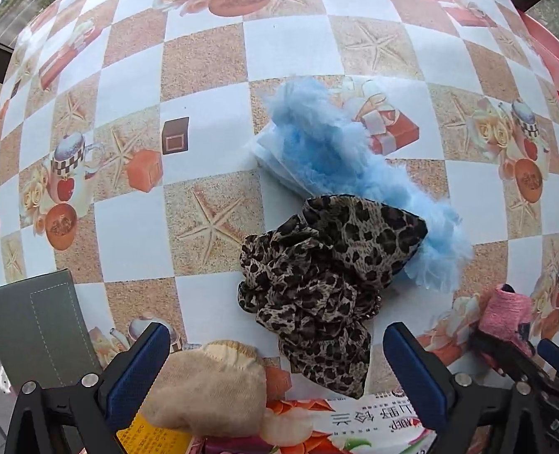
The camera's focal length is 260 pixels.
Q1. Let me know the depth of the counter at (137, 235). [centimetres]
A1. Around 16.1 cm.

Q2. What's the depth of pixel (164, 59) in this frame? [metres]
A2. Depth: 0.155 m.

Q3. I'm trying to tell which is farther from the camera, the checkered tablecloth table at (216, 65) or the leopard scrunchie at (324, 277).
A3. I'd go with the checkered tablecloth table.

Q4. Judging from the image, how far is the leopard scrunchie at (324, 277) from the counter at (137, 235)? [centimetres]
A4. Estimated: 13.1 cm.

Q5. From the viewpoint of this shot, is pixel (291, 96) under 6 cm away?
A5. No.

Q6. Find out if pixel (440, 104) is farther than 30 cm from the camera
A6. No.

